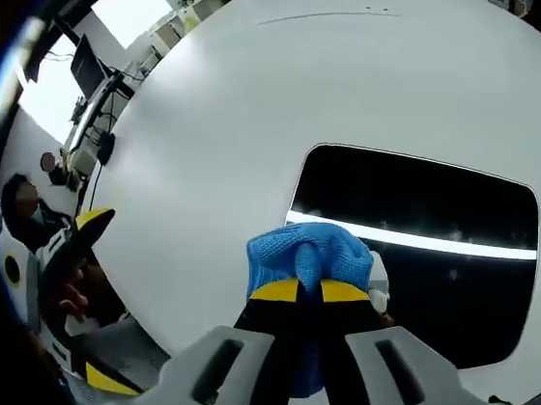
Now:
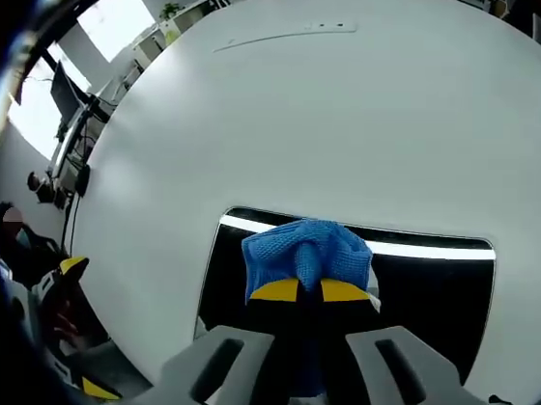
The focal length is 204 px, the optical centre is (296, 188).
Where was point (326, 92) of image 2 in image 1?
[378, 60]
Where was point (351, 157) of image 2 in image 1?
[413, 110]
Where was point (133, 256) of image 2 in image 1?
[172, 217]
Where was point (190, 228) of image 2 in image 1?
[254, 175]
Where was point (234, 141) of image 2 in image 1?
[297, 95]
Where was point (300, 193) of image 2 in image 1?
[375, 136]
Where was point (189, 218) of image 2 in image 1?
[252, 166]
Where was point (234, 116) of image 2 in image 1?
[292, 76]
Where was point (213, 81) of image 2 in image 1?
[258, 50]
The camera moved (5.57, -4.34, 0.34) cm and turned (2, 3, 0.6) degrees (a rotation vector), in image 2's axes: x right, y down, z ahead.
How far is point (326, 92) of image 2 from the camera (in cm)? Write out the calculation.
Same point in image 1: (378, 60)
Lens distortion: too large to triangulate
Depth ~ 20.4 cm
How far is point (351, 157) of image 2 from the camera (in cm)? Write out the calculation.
Same point in image 1: (413, 110)
Lens distortion: too large to triangulate
Depth ~ 16.5 cm
